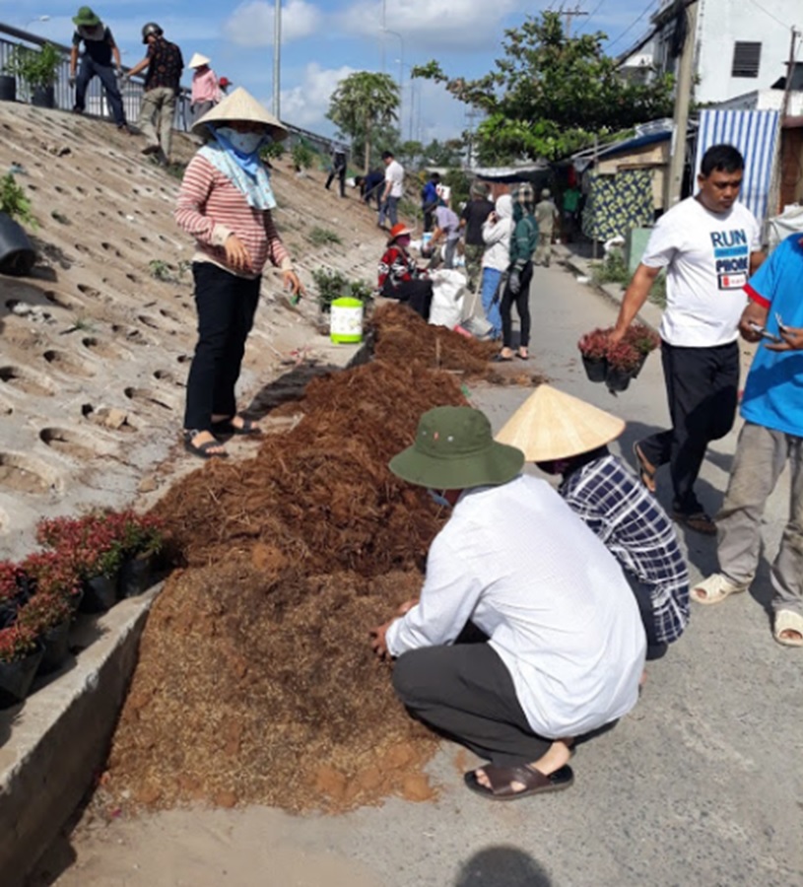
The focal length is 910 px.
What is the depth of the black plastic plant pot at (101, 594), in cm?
343.9
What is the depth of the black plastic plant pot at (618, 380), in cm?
548.8
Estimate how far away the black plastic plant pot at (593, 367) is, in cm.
552.7
